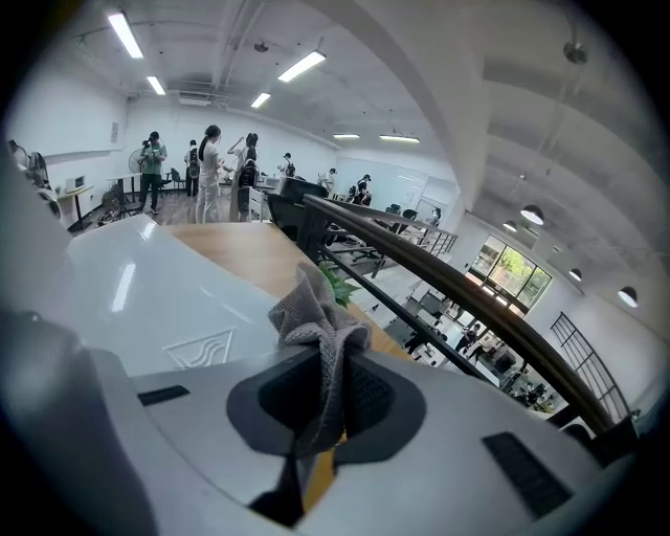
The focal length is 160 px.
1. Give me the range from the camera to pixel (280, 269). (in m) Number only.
0.65
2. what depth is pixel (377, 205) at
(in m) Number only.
5.12
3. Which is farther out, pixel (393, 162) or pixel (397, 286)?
pixel (393, 162)
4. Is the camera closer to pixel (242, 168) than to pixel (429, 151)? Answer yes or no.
Yes.
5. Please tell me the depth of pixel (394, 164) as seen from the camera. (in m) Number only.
4.40
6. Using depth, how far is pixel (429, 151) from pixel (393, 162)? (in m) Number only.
1.20
